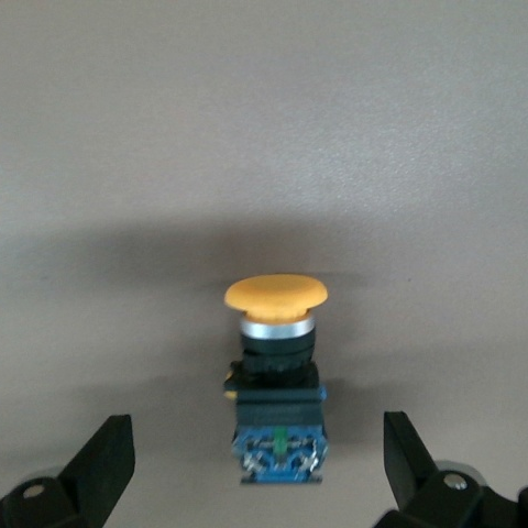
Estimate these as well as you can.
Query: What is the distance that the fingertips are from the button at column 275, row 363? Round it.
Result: It's 0.02 m.
